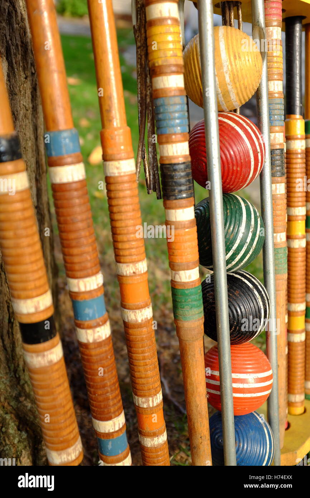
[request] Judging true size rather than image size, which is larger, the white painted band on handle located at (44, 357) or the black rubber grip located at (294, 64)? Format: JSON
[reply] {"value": "black rubber grip"}
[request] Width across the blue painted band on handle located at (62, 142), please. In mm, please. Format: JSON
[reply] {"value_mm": 29}
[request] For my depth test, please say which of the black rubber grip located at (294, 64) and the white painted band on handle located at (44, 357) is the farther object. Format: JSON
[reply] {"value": "black rubber grip"}
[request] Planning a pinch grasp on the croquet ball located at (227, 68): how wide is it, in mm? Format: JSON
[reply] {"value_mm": 81}
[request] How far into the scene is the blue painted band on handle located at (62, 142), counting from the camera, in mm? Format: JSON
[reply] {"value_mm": 586}
